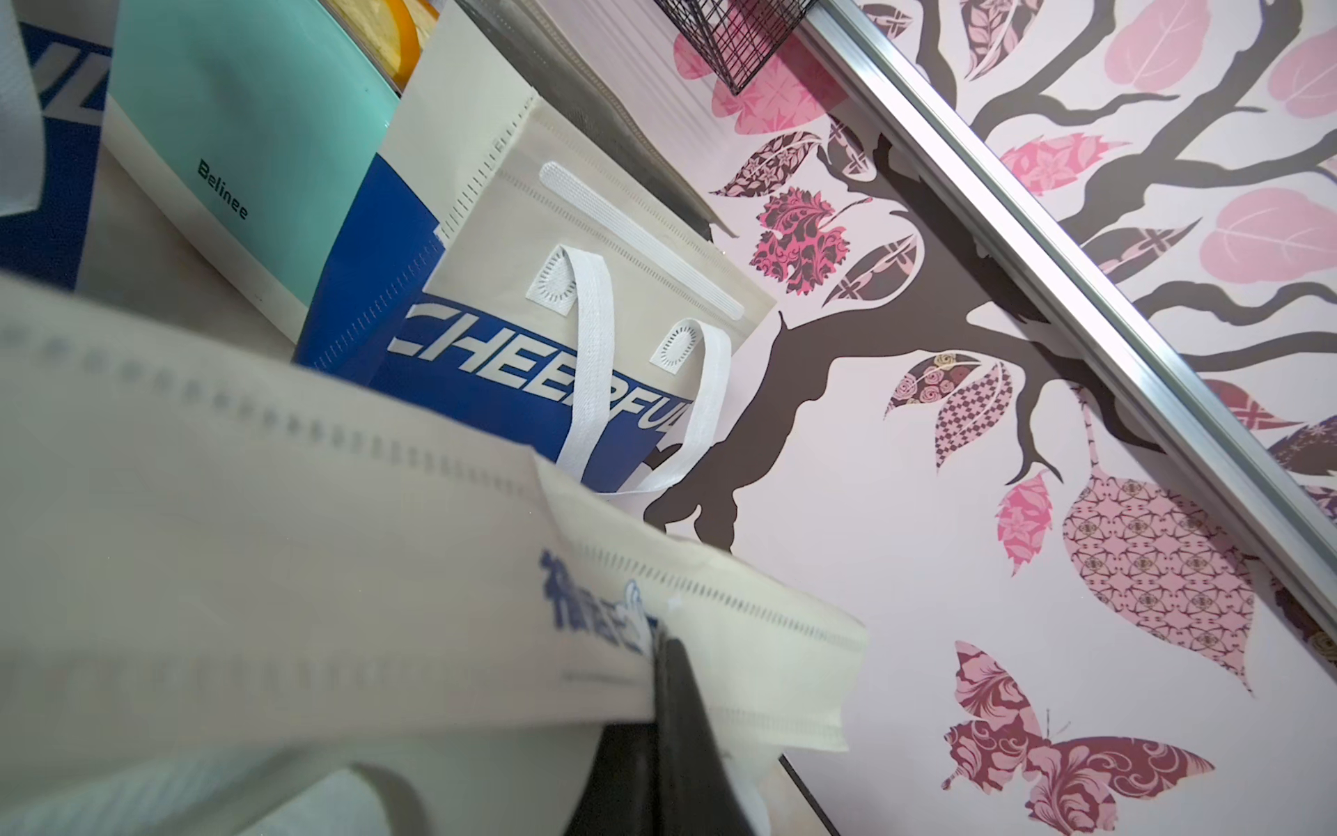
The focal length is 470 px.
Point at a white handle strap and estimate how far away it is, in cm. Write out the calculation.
Pixel: (592, 407)
Edges: (583, 472), (588, 252)
Span in the image = √((588 − 583)² + (472 − 252)²) = 220 px
Physical span ≈ 10.9 cm
Distance = focal length × physical span ÷ span in the image = 470 × 10.9 ÷ 220 = 23.3 cm
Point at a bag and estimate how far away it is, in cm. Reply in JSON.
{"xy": [498, 224], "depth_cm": 18.8}
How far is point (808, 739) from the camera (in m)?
0.14
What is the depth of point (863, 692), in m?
0.47
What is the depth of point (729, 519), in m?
0.49
